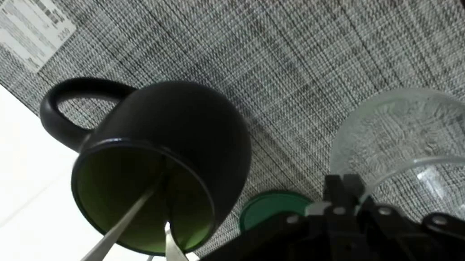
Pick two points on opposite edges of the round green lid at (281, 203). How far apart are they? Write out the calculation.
Real size: about 7.1 cm
Edge pixels: (239, 216), (305, 196)
Size in pixels = sqrt((305 - 239)^2 + (216 - 196)^2) = 69 px
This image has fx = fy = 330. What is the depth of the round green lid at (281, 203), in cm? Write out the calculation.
Depth = focal length * real size / size in pixels = 330 * 7.1 / 69 = 34.0 cm
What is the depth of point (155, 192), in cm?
23.4
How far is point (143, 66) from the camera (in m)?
0.26
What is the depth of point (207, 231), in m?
0.21
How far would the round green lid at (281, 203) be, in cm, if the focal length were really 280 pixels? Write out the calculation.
Depth = focal length * real size / size in pixels = 280 * 7.1 / 69 = 28.8 cm
